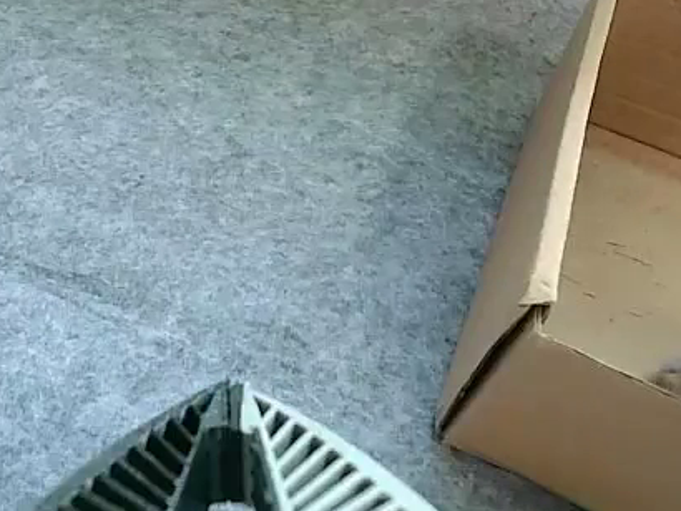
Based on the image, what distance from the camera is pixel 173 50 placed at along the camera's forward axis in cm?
28.0

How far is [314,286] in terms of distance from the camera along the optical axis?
232mm

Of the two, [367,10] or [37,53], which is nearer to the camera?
[37,53]

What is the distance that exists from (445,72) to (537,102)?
0.041m

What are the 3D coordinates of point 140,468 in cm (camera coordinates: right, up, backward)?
(-2.8, -3.0, -10.4)

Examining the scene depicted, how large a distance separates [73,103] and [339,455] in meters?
0.187

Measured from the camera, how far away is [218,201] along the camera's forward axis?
24.3 cm

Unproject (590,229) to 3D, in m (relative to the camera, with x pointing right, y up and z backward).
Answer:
(0.087, 0.009, -0.278)

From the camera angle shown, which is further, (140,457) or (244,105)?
(244,105)

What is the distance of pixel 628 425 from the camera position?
17.2 centimetres

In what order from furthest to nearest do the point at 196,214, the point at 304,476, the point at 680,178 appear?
the point at 680,178 > the point at 196,214 > the point at 304,476

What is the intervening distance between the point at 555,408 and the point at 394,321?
0.219 feet

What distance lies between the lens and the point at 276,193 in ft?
0.830

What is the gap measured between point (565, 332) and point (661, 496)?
66 millimetres

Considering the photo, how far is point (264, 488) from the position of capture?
0.104 m

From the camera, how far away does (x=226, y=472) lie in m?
0.115

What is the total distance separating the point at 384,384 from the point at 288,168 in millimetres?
86

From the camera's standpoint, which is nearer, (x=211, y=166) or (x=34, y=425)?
(x=34, y=425)

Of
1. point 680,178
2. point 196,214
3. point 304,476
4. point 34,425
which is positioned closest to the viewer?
point 304,476

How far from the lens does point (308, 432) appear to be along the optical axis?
0.110 metres

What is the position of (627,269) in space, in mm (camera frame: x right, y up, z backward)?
(97, -5, -271)

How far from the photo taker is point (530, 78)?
1.118 feet

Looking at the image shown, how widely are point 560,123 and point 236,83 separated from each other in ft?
0.394
